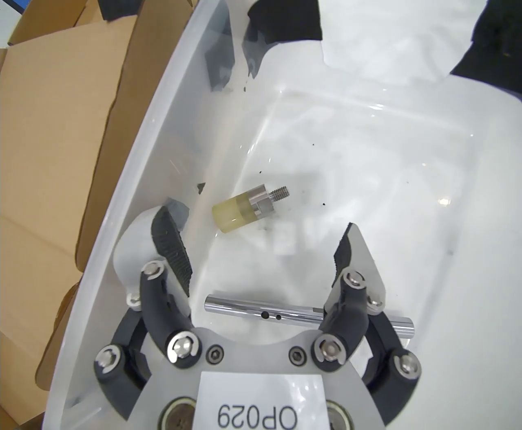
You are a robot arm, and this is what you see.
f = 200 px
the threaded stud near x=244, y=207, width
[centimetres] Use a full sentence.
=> Measured across, the threaded stud near x=244, y=207 comes to 2.5 cm.
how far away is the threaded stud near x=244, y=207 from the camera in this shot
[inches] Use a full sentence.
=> Measured from the camera, the threaded stud near x=244, y=207 is 6.1 in away.
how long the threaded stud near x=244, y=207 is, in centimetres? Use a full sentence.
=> The span of the threaded stud near x=244, y=207 along its longest direction is 6.4 cm.
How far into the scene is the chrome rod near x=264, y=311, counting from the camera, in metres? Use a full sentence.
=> The depth of the chrome rod near x=264, y=311 is 0.153 m.
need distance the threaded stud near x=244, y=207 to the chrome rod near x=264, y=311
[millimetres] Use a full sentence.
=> The threaded stud near x=244, y=207 and the chrome rod near x=264, y=311 are 83 mm apart.
